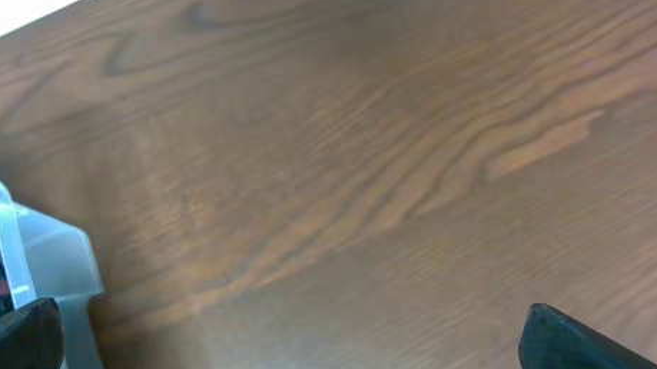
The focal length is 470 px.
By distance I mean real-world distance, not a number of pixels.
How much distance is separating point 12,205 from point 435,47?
0.375 metres

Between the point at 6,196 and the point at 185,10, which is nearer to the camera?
the point at 6,196

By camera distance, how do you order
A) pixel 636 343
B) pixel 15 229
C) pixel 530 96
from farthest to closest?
1. pixel 530 96
2. pixel 636 343
3. pixel 15 229

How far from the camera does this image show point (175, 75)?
0.446 m

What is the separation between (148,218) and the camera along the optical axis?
1.374 feet

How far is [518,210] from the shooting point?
0.412m

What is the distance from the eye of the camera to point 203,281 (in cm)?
40.6

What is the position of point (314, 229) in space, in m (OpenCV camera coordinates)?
(-0.014, 0.040, 0.413)

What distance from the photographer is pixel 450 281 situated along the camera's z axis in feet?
1.319

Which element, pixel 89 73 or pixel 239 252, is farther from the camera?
pixel 89 73

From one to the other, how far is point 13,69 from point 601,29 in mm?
580

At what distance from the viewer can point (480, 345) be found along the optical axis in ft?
1.285

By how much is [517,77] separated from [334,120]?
0.563 feet

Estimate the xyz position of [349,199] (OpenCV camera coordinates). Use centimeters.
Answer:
(1.8, 1.3, 41.8)

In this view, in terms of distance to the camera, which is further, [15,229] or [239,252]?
[239,252]

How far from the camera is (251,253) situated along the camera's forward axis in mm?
410

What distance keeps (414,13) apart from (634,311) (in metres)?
0.318

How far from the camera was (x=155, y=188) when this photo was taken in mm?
424

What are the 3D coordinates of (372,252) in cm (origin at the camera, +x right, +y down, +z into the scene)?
(3.7, 5.8, 40.8)

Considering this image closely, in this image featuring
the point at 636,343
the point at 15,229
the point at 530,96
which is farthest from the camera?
the point at 530,96

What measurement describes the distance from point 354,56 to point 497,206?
0.618 ft

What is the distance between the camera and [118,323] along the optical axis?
0.402 meters

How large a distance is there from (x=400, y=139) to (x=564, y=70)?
0.534 ft
